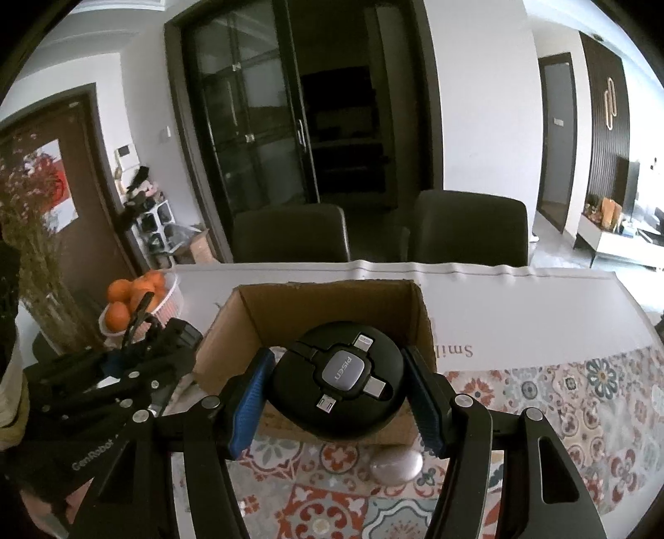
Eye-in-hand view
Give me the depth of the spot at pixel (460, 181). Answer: 115.0 cm
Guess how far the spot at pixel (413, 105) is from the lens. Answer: 113.2 cm
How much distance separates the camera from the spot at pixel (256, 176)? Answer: 149.1 cm
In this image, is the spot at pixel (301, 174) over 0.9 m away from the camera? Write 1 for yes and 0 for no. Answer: 1
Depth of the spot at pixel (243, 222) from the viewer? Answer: 72.0 cm
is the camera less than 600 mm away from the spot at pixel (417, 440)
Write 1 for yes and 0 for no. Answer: 1
